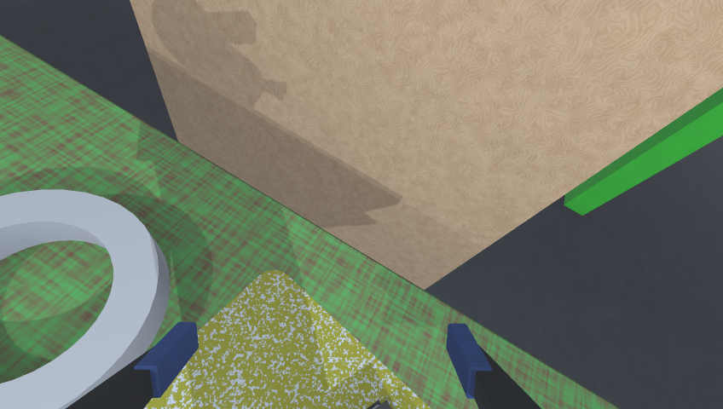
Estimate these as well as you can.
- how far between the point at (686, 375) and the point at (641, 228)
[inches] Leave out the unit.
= 27.2
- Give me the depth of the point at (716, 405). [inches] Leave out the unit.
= 47.4
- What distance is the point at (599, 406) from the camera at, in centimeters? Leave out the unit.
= 21.4
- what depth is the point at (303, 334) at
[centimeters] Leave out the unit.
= 19.0
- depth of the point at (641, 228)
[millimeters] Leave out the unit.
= 1624
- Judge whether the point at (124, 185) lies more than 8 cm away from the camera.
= Yep
